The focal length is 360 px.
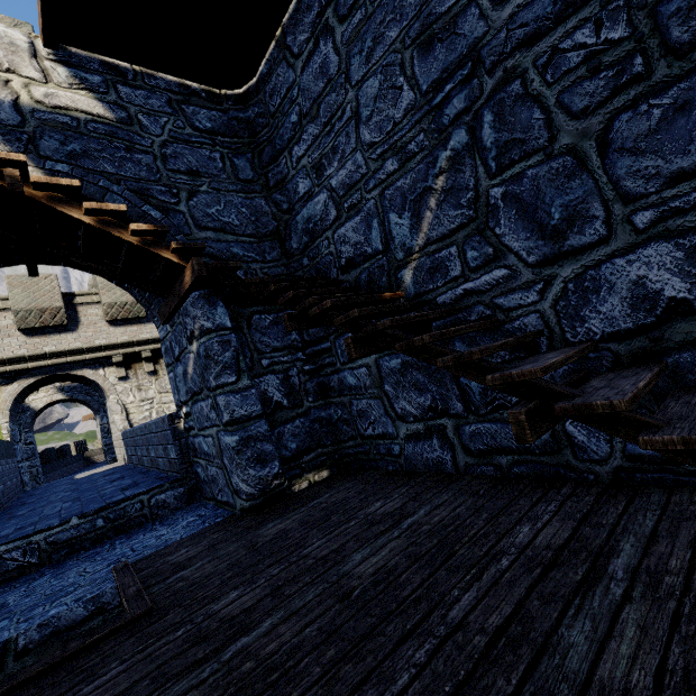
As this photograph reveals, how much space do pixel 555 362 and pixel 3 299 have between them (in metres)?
16.4

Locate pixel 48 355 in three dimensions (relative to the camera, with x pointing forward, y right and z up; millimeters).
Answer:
(12612, -10406, -262)

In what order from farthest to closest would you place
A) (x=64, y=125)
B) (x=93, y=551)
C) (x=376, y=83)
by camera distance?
1. (x=93, y=551)
2. (x=64, y=125)
3. (x=376, y=83)

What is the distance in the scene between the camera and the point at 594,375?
8.75ft

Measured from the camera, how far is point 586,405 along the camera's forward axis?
6.02 feet

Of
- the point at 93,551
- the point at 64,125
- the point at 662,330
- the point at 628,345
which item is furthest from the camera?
the point at 93,551

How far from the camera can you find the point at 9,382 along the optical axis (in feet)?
40.0

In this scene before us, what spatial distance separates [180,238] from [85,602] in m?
3.93

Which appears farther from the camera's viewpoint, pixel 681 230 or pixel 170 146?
pixel 170 146

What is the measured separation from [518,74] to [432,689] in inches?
150

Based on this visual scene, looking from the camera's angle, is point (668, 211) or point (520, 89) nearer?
point (668, 211)

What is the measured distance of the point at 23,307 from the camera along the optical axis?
12.1 meters

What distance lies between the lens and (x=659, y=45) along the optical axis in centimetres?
214

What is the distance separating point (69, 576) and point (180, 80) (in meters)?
6.47

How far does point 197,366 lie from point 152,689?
3.37m

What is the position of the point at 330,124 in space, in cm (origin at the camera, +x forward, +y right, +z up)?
(437, -21, 270)

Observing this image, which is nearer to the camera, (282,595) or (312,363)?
(282,595)

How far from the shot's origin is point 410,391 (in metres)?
4.10

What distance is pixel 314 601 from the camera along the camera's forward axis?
226 centimetres

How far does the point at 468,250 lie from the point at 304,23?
3.65 meters

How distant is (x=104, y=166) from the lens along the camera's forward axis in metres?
4.29

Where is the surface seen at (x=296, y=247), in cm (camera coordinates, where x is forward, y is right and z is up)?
(529, -74, 147)

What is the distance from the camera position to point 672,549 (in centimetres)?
184
